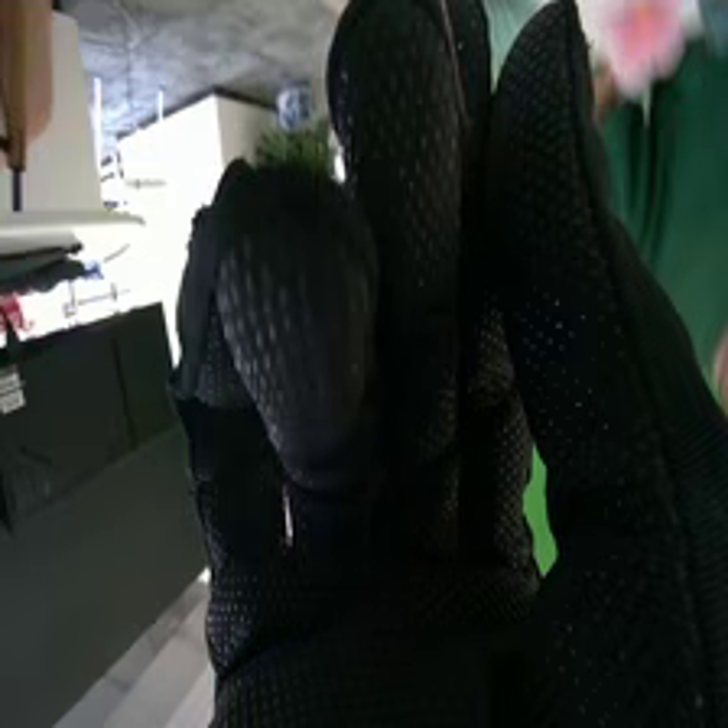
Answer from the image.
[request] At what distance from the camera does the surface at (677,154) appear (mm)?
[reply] About 655 mm.
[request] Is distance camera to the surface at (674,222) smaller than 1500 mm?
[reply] Yes.
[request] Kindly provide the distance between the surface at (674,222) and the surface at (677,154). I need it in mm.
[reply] About 68 mm.
